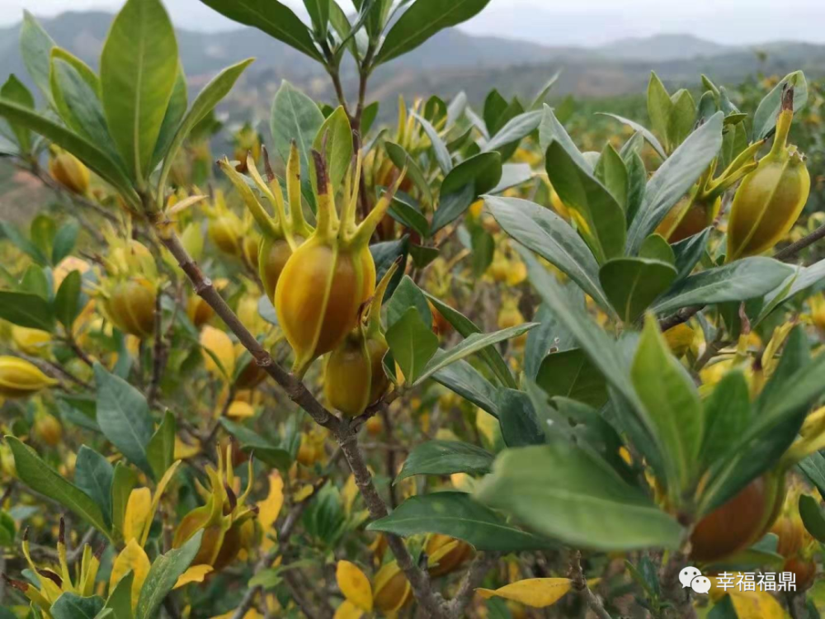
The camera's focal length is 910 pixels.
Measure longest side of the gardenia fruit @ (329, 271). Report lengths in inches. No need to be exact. 2 inches
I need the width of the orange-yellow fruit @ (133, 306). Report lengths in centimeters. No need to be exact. 2 centimeters
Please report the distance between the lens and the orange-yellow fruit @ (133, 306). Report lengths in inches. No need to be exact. 16 inches
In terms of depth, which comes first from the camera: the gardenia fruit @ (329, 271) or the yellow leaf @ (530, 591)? The gardenia fruit
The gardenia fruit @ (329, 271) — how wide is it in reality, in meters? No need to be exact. 0.02 meters
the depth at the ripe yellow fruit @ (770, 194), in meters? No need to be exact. 0.26 meters
